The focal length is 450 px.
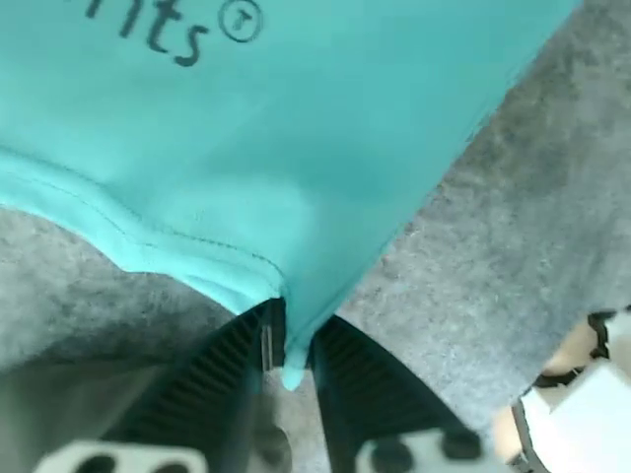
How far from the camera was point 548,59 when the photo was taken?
140mm

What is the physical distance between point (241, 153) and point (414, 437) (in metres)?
0.08

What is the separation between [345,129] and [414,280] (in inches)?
2.69

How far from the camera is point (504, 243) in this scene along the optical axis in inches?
6.40

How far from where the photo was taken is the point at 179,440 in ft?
0.27

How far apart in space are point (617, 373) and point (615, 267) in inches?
1.62

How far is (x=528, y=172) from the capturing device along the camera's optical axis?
0.15 metres

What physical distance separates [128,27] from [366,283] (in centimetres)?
10.9

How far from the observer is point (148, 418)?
8.5 centimetres

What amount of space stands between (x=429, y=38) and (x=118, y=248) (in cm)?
10.2

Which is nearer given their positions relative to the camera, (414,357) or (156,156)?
(156,156)

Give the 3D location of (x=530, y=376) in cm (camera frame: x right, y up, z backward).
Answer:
(9.8, -6.3, -19.6)

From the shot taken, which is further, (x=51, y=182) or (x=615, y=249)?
(x=615, y=249)

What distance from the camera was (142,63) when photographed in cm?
11.3

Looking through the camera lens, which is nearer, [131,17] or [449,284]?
[131,17]

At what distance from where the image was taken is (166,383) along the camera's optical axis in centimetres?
9.4

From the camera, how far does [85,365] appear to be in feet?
0.48

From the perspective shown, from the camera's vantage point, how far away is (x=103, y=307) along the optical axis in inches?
6.04

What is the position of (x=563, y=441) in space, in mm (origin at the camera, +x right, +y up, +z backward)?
(105, -85, -182)

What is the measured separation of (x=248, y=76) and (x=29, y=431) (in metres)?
0.12

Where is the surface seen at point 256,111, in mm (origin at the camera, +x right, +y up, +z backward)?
(-13, 33, -121)
